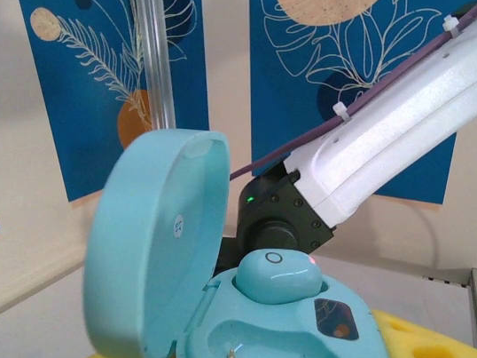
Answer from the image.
**Question:** Any idea how far the lid near (140, 281) is from the light blue charging case near (308, 354)?
**Answer:** 1.4 inches

**Question:** I need the length of the light blue earbud.
**Answer:** 0.8 inches

**Question:** Where along the depth axis is the lid, counting from the camera?
**Answer:** 1.9 inches

